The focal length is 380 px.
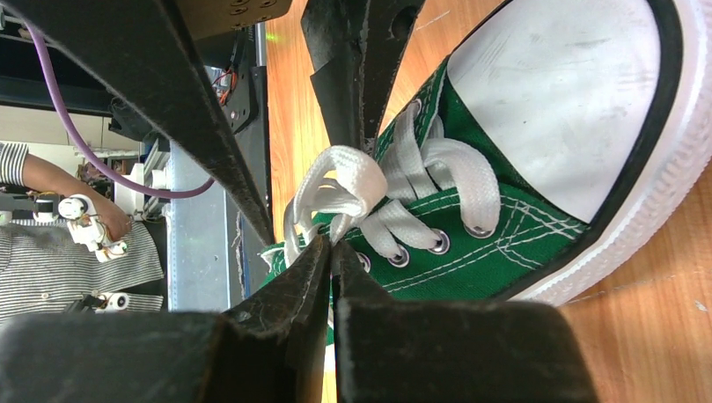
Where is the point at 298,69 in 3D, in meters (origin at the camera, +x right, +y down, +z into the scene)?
(-0.048, -0.110, 0.312)

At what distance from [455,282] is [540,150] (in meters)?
0.05

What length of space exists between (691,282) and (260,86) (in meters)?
0.36

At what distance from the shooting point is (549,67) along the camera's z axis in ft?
0.33

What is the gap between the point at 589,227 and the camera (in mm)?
103

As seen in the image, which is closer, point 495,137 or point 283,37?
point 495,137

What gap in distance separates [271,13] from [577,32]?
98 mm

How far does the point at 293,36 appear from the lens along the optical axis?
1.053 ft

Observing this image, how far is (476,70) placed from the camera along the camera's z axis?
0.12 meters

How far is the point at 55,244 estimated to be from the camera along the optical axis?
0.79 meters

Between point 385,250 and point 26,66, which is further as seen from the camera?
point 26,66

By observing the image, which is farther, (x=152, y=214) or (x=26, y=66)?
(x=26, y=66)

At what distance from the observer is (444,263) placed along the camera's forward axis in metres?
0.13

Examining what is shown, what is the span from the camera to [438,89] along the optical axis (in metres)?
0.13

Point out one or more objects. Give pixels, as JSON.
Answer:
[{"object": "lace", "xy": [348, 179]}]

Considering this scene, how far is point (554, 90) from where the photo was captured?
99 mm

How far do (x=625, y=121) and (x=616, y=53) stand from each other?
0.63 inches

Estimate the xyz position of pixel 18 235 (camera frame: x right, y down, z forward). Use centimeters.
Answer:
(-70.1, 7.0, 76.1)
